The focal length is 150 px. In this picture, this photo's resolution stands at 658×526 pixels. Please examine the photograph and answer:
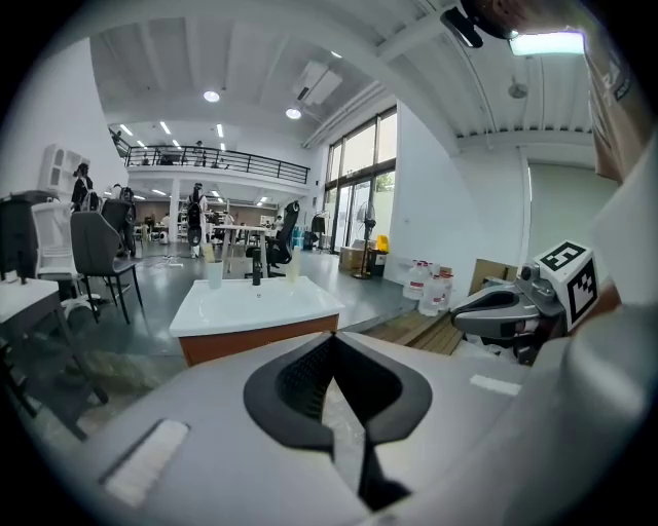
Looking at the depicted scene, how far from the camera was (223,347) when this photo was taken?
0.40 metres

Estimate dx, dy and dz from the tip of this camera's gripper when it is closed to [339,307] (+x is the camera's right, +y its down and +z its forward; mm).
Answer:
(28, 135, 502)

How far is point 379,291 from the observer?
2300mm

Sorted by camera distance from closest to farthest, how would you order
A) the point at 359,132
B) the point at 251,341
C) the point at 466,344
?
1. the point at 251,341
2. the point at 466,344
3. the point at 359,132

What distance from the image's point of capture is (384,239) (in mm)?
3194

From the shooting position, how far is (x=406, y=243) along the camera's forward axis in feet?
9.28

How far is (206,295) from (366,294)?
192.9cm

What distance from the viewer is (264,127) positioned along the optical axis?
4.88 metres

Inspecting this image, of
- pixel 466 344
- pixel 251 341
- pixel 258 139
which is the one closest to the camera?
pixel 251 341

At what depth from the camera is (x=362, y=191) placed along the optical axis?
425.5cm

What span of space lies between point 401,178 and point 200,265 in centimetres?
429.1

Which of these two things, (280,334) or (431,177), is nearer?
(280,334)

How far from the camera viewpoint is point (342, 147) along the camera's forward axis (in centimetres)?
487.5

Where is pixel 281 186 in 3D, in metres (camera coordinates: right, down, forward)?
(-1.980, -2.989, 5.714)

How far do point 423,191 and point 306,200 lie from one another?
493.3 cm

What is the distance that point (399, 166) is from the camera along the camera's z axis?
2824 millimetres

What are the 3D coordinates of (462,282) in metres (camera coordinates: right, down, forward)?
(2.054, 0.327, 2.010)

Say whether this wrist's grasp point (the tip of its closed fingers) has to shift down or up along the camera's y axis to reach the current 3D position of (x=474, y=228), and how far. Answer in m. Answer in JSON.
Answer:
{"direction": "up", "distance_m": 0.546}

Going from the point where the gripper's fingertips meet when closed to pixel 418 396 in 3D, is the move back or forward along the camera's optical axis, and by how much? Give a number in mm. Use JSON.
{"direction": "back", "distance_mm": 67}

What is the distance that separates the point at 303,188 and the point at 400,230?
15.621 ft

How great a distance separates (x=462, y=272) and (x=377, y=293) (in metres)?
1.41

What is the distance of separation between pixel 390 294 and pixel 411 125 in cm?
343.9

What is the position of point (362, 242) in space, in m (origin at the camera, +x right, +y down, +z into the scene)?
(0.756, -0.439, 3.678)

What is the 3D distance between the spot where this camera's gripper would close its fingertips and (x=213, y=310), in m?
0.53

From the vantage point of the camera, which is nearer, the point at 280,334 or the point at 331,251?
the point at 280,334

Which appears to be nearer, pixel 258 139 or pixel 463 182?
pixel 463 182

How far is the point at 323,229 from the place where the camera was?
216.82 inches
